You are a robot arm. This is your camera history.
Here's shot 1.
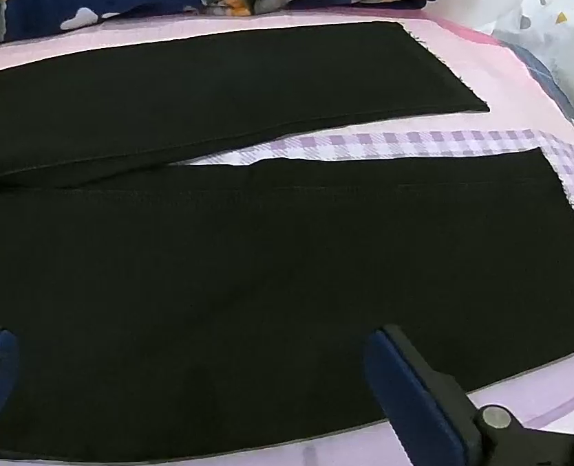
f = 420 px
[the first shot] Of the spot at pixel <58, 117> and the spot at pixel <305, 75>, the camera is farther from the spot at pixel <305, 75>.
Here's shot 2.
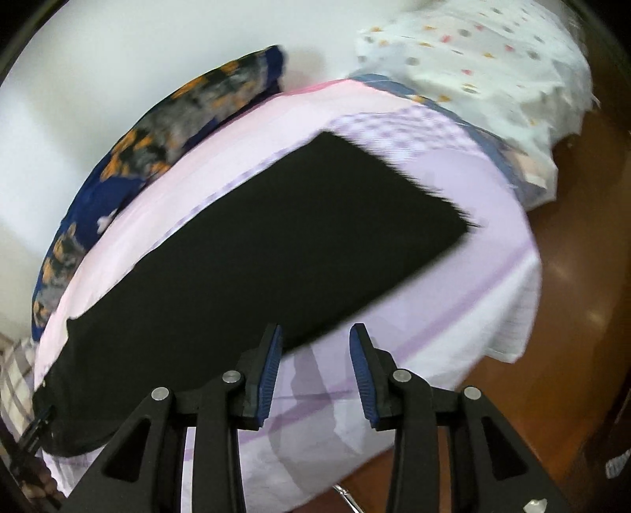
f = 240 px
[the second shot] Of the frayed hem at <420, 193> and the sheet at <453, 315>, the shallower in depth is the sheet.
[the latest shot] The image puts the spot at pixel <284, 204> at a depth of 21.1 centimeters.
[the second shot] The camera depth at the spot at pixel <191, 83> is 34.7 centimeters.
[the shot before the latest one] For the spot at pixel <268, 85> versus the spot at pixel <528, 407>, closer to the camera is the spot at pixel <528, 407>.
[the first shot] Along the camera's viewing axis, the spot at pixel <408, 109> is 38.7 centimeters out.
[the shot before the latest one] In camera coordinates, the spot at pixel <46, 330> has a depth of 20.7 centimeters.
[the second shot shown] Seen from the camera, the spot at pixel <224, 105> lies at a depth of 39.7 centimeters.
